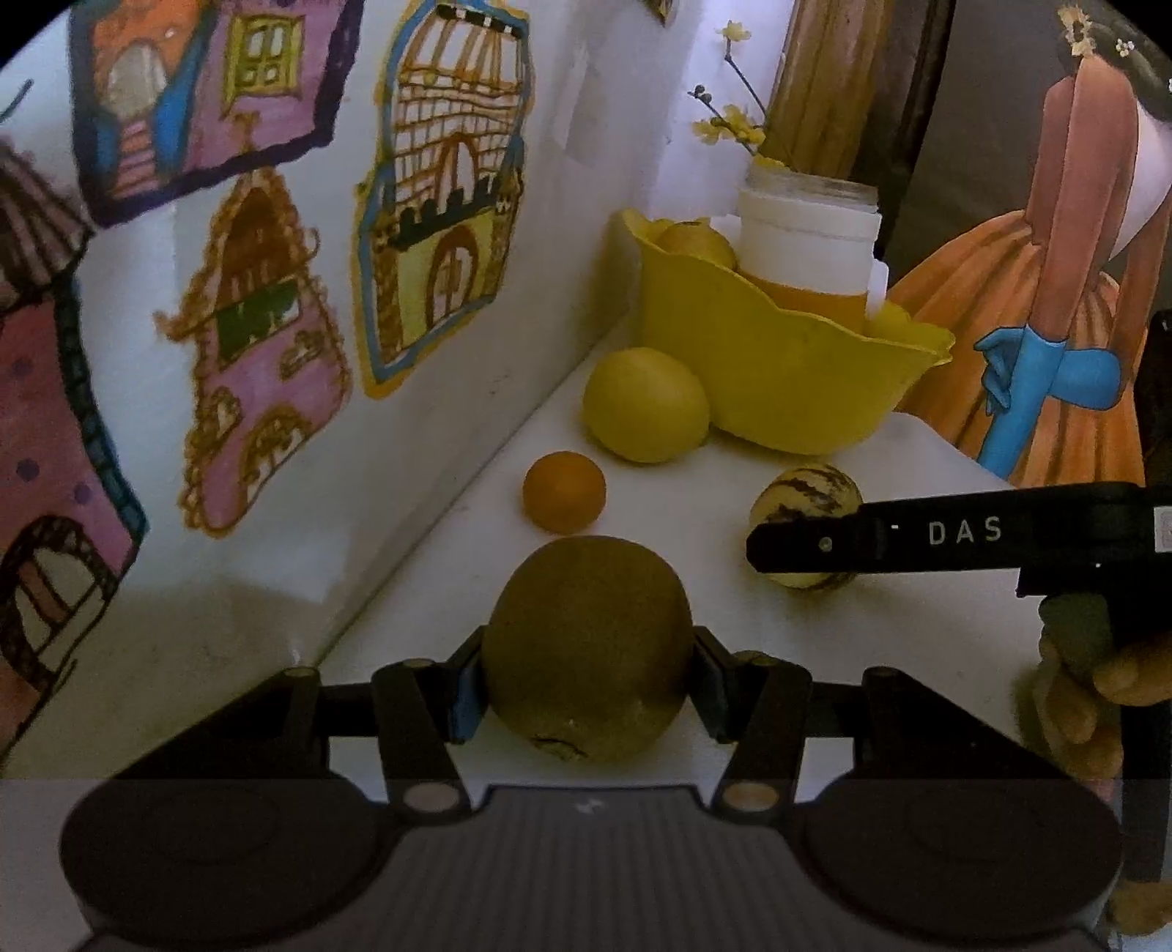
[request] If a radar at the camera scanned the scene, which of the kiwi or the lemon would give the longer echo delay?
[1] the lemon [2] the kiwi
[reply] [1] the lemon
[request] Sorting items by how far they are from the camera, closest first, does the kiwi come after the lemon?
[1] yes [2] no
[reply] [2] no
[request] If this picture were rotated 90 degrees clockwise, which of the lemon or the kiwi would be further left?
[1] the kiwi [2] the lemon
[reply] [1] the kiwi
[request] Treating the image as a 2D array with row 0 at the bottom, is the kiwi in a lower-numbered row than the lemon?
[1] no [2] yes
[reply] [2] yes
